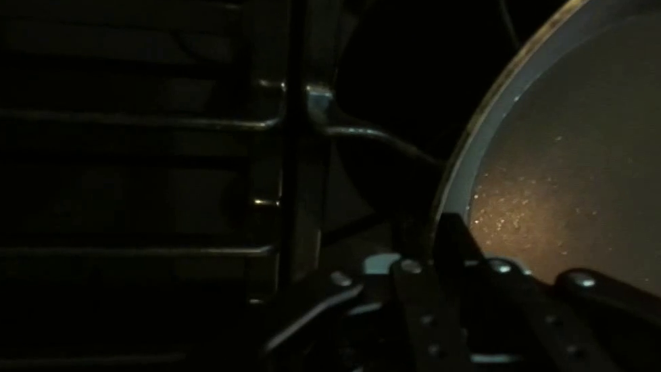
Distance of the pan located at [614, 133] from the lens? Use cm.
17.6
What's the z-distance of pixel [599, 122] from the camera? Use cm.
17.4
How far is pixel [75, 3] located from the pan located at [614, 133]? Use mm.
199
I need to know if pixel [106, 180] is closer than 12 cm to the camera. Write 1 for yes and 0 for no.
0
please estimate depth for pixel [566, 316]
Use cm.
9.9
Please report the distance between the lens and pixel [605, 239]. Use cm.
19.2
